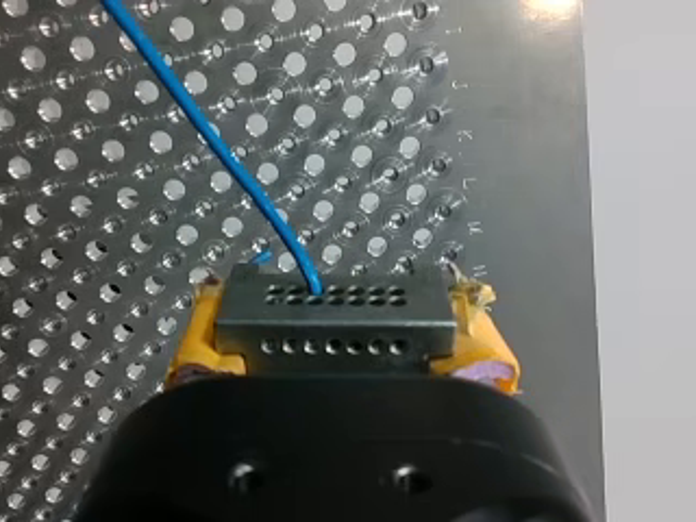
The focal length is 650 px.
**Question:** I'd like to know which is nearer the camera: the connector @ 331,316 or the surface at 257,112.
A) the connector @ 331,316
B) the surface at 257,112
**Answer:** A)

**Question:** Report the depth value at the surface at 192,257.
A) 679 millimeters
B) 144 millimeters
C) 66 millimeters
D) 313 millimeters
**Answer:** D)

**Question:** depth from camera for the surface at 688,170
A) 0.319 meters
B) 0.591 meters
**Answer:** A)

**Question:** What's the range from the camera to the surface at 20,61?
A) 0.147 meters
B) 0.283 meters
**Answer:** B)

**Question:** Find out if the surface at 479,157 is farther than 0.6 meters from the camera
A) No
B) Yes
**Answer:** A)

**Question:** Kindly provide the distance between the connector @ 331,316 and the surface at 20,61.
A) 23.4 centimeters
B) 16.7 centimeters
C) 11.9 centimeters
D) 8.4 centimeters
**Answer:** A)

